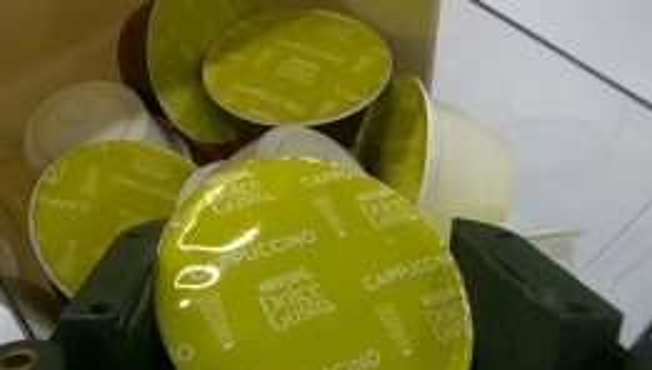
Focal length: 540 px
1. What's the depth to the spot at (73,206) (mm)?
123 millimetres
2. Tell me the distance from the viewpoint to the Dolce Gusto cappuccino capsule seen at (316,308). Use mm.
81 millimetres
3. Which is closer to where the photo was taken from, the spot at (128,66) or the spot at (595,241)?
the spot at (128,66)
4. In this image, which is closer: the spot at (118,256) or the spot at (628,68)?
the spot at (118,256)
